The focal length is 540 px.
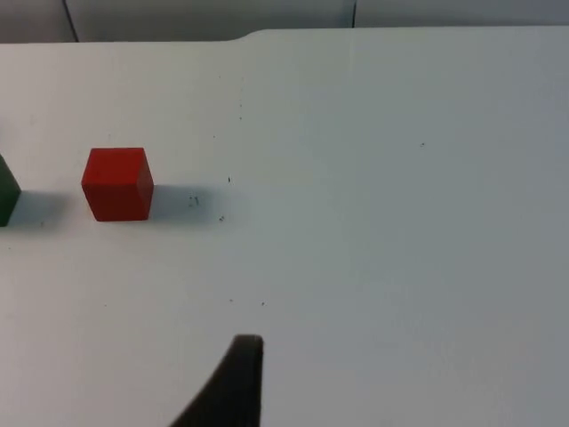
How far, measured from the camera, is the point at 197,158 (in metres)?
0.584

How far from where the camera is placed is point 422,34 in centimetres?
74.4

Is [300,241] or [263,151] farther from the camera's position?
[263,151]

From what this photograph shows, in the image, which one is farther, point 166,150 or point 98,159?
point 166,150

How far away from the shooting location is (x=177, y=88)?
2.194 feet

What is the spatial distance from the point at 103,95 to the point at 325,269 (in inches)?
14.51

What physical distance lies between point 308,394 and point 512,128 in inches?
15.34

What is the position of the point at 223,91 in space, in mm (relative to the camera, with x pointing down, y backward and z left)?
(-169, -665, 74)

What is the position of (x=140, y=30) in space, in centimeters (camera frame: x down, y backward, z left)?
(-28.8, -79.4, 20.9)

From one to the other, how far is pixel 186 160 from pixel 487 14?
50.9 cm

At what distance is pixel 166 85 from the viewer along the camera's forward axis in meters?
0.673

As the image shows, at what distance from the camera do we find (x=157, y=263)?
491 millimetres

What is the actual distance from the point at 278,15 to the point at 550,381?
1.972 feet

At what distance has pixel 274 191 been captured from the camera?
55.0 centimetres

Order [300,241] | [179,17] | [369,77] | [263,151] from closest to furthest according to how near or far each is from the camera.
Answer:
1. [300,241]
2. [263,151]
3. [369,77]
4. [179,17]

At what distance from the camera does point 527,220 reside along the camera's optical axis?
51.9 centimetres

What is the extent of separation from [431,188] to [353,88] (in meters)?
0.186

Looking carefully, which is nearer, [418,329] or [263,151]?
[418,329]

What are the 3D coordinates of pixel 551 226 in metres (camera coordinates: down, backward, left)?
(-0.002, -0.514, -0.251)

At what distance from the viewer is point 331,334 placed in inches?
17.35

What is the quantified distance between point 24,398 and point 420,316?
314mm

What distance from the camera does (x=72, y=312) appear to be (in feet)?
1.502

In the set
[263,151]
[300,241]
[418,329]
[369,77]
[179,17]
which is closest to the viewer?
[418,329]
